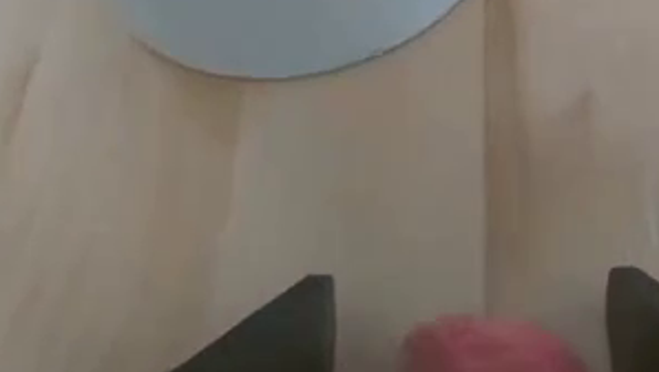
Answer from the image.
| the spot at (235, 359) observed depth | 7.7 centimetres |
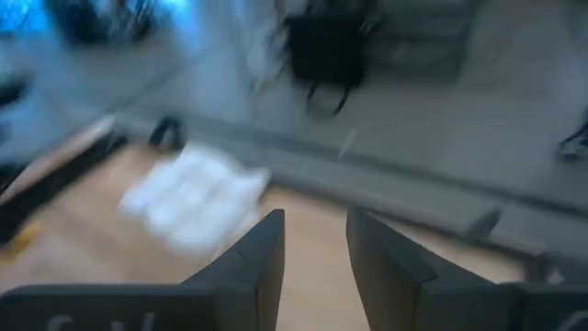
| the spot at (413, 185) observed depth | 167.3 centimetres |
